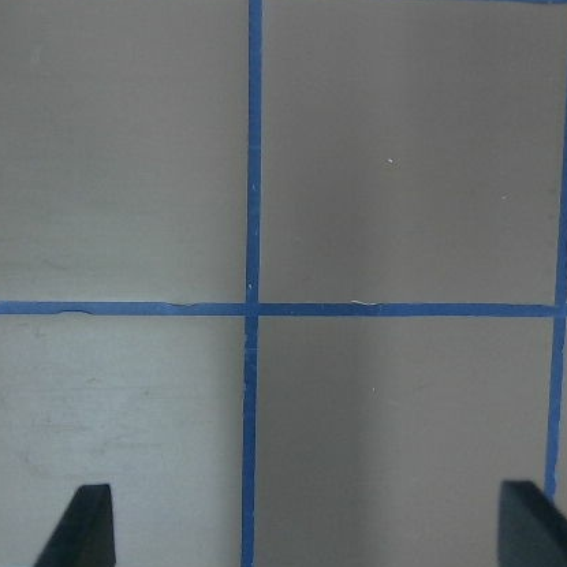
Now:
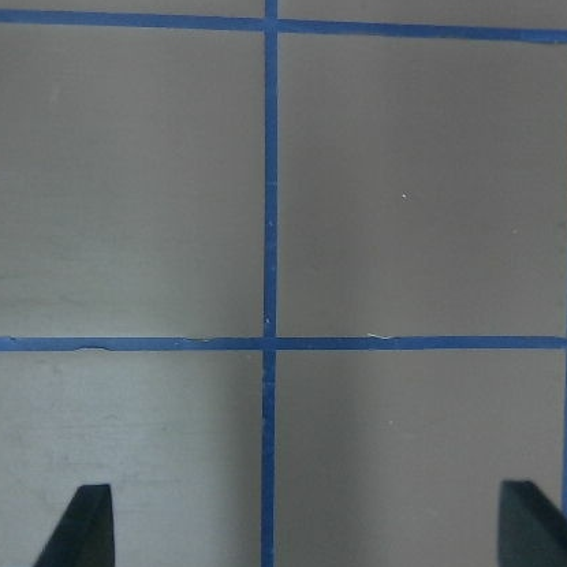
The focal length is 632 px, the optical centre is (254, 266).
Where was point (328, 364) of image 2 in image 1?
[311, 330]
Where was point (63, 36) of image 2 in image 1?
out of view
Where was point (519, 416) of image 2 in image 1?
[504, 384]
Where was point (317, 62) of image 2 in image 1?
[302, 22]
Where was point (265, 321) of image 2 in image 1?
[248, 287]
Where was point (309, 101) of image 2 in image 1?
[293, 63]
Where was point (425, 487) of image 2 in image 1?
[408, 454]
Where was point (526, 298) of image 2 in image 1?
[514, 266]
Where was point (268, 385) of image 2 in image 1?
[250, 351]
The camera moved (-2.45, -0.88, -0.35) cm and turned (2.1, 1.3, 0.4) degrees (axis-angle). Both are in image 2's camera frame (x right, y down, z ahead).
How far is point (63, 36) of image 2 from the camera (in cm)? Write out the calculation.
Same point in image 1: out of view, so can't triangulate
Depth ≈ 46.2 cm
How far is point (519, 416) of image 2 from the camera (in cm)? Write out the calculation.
Same point in image 1: (504, 384)
Lens distortion: small
Without the rotation = (504, 384) rotated by (-2.1, -1.3, -0.4) degrees = (490, 405)
Disparity in x = 490 − 519 = -29 px
Pixels from centre = 490 − 254 = 236 px
Depth = (focal length × move right − pixels from centre × move ahead) ÷ disparity = (632 × (-2.45) − 236 × (-0.35)) ÷ (-29) = (-1548.4 − (-82.6)) ÷ (-29) = -1465.8 ÷ (-29) = 50.5 cm
